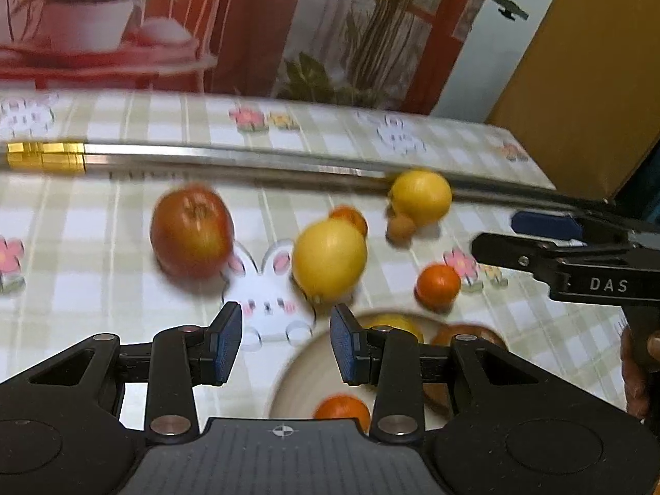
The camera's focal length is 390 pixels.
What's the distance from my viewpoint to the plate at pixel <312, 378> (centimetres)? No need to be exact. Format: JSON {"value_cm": 23}
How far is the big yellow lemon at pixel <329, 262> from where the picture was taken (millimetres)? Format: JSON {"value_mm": 258}
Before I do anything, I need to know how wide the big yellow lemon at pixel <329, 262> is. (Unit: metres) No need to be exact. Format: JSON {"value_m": 0.06}
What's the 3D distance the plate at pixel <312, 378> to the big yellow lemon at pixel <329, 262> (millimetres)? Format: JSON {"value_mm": 78}
